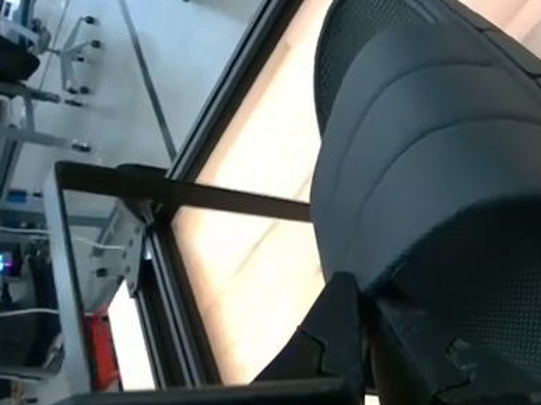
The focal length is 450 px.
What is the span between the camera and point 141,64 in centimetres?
309.1

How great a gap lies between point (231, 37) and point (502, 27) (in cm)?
213.7

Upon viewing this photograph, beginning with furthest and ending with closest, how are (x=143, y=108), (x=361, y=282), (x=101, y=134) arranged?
(x=101, y=134), (x=143, y=108), (x=361, y=282)

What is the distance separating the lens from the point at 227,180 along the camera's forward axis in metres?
0.42

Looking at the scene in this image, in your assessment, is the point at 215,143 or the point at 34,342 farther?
the point at 34,342

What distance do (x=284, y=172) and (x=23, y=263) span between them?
99.98 inches

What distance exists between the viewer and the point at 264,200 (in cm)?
20.5

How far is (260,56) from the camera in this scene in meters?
0.38

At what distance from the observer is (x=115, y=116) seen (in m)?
3.41

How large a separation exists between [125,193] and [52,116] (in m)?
4.22

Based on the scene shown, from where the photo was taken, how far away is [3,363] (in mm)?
2070

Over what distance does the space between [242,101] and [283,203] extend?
0.733 feet

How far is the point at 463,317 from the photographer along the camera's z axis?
0.12m

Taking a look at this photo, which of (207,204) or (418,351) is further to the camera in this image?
(207,204)

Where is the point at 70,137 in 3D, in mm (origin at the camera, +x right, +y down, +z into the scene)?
(-1624, -531, 3929)

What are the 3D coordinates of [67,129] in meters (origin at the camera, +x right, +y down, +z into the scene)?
(-1.663, -0.606, 3.971)

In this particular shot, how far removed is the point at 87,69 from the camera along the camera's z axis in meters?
3.98

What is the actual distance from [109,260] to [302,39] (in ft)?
8.85

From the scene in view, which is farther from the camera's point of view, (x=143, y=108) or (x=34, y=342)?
(x=143, y=108)

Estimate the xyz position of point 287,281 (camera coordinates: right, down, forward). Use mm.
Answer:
(13, 58, 331)

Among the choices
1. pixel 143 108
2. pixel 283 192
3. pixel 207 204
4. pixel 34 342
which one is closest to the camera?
pixel 207 204

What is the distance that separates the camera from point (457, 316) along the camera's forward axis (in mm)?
115

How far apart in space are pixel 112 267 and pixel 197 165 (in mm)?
2504
